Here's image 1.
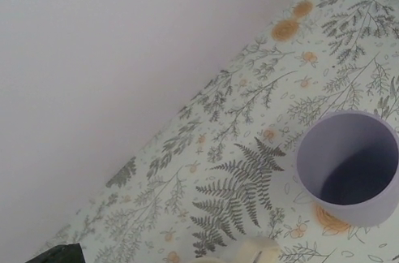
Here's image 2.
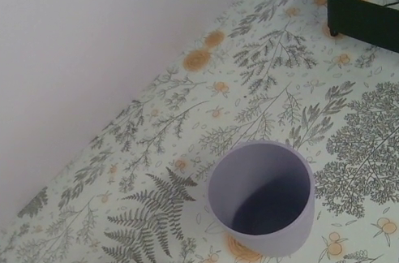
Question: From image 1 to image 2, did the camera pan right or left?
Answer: right

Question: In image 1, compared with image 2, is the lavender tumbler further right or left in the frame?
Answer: right

